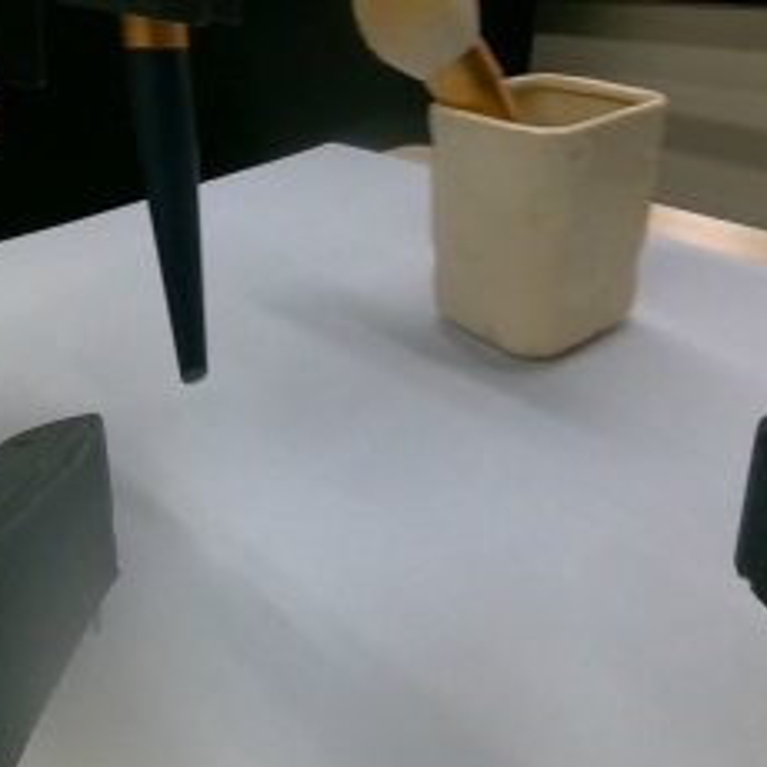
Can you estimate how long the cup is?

5.4 inches

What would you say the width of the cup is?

3.7 inches

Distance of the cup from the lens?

11.3 inches

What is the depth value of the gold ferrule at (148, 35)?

7.4 inches

